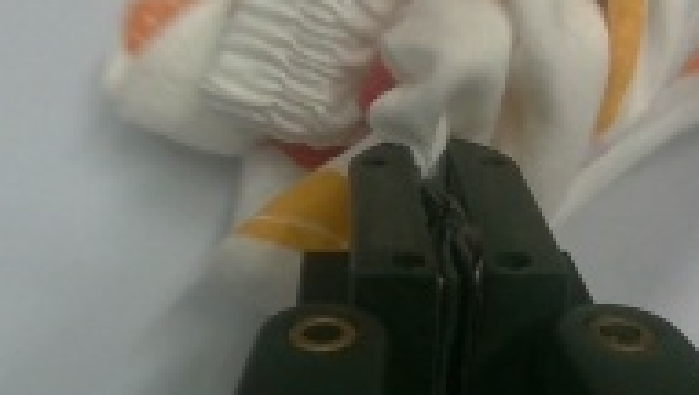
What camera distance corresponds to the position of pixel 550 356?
0.240 feet

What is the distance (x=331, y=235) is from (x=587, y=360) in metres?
0.048

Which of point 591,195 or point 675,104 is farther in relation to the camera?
point 591,195

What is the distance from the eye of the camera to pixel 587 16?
0.094 meters

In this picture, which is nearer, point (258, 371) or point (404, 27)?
point (258, 371)

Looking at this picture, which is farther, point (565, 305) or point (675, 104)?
point (675, 104)

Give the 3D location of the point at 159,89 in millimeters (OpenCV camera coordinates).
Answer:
(-33, -19, 137)

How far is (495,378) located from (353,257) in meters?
0.018

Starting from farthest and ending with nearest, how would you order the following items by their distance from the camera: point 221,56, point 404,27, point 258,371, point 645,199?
point 645,199 → point 221,56 → point 404,27 → point 258,371

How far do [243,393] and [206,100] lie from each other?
0.075 meters

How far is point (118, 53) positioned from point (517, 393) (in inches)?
3.86

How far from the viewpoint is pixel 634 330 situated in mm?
74

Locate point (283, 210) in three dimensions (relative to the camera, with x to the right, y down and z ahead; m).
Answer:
(-0.009, 0.002, 0.114)

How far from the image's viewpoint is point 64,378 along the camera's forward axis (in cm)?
13.5

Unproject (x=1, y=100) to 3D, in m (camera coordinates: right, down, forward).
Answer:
(-0.072, -0.020, 0.164)

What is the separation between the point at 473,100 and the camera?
9.8 cm

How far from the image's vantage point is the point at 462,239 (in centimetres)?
8.7

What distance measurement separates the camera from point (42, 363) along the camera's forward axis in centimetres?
13.6

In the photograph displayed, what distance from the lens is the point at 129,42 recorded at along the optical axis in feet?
0.463

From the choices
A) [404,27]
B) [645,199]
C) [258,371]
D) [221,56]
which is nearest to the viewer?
[258,371]

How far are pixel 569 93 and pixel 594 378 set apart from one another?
40mm

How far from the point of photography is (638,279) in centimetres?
14.4
